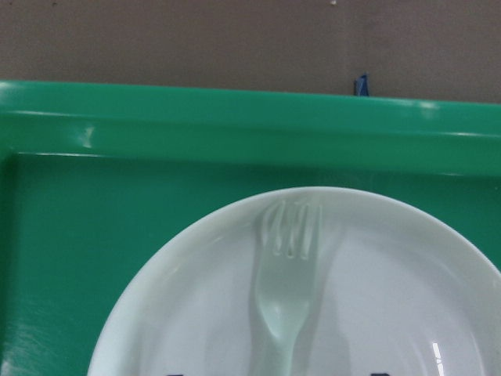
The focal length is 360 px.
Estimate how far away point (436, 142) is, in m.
0.14
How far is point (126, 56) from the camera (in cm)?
17.3
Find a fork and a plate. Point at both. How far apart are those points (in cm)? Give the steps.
Fork: at (284, 286), depth ≈ 15.4 cm
Plate: at (409, 301), depth ≈ 15.6 cm
Difference across the image ≈ 5.4 cm
Depth difference = 15.6 − 15.4 = 0.2 cm
Distance = √(difference across the image² + depth difference²) = √(5.4² + 0.2²) = 5.4 cm
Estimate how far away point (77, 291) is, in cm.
16.2
